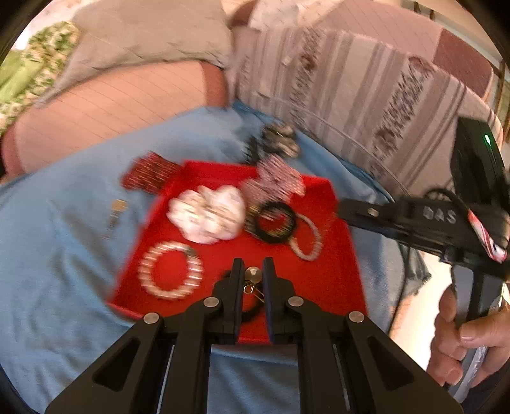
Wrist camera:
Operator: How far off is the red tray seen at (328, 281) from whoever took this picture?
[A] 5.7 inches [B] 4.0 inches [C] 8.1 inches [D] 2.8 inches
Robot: C
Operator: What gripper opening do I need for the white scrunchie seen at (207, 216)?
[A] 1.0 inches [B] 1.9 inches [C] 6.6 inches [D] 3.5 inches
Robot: D
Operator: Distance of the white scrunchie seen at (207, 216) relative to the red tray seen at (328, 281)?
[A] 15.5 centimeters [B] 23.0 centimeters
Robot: A
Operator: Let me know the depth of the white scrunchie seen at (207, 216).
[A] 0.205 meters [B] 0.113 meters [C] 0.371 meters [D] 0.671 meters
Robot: A
